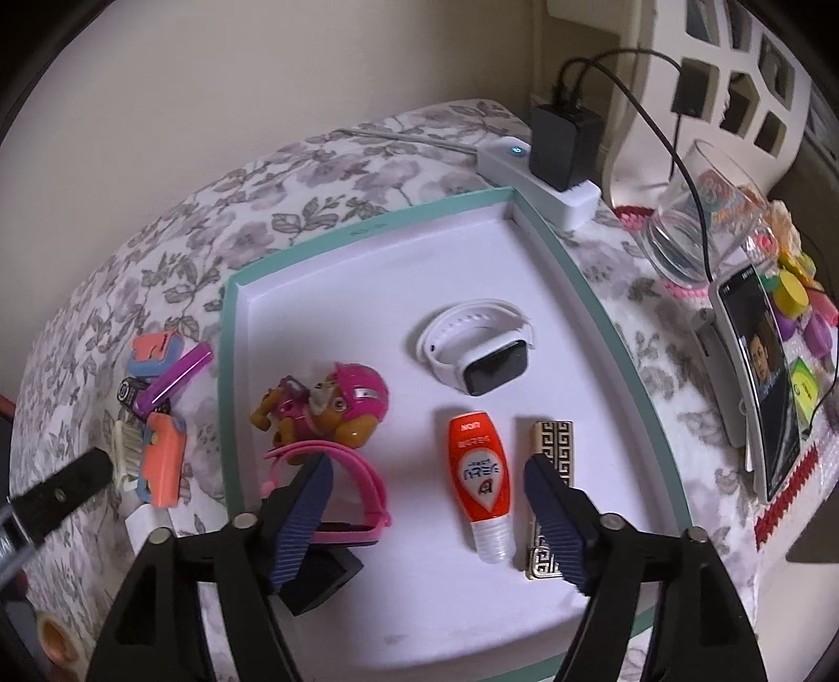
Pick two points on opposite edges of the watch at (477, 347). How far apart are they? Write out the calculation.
Actual size ≈ 5.2 cm
Opposite edges: (455, 305), (497, 387)
Size in the image = √((497 - 455)² + (387 - 305)²) = 92 px
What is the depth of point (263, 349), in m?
0.212
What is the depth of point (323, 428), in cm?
15.5
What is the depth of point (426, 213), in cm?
21.9
